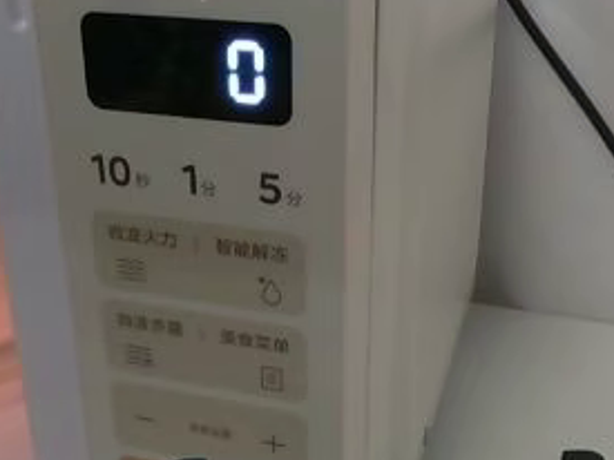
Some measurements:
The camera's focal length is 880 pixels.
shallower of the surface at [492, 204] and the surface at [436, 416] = surface at [436, 416]
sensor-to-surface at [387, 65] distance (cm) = 21.2
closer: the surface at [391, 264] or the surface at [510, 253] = surface at [391, 264]
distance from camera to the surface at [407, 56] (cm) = 23.3
